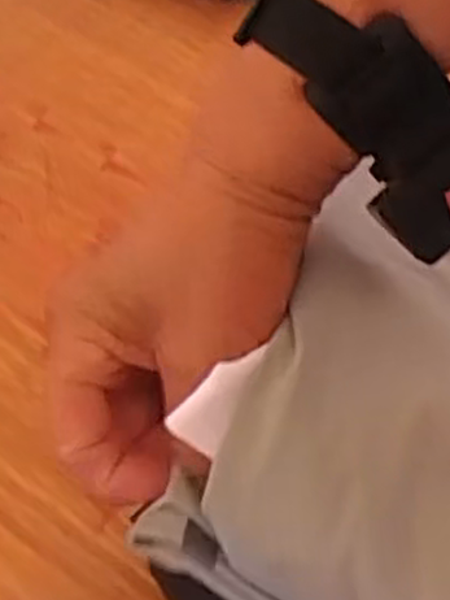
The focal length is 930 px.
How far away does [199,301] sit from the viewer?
0.28 metres

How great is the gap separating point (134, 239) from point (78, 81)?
0.26 metres

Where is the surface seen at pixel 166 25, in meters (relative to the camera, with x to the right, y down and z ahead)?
(-0.035, -0.165, 0.551)

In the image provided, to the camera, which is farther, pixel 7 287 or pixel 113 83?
pixel 113 83

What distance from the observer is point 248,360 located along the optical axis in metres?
0.28

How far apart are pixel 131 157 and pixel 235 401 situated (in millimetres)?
242

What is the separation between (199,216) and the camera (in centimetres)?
28.3

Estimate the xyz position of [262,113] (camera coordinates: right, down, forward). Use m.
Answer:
(0.012, -0.057, 0.281)

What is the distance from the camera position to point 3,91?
525 millimetres

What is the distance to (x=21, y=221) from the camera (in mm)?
478

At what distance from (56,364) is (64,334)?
0.033 feet

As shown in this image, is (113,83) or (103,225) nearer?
(103,225)

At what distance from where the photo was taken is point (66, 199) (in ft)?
1.59

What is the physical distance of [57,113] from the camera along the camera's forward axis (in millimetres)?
514

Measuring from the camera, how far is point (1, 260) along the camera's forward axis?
0.47m

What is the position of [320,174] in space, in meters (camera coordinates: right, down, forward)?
(0.030, -0.039, 0.289)

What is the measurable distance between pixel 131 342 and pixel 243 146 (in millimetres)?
70

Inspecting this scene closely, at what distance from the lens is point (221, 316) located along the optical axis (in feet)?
0.93

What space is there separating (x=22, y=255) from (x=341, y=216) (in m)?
0.19

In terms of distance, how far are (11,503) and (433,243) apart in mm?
210
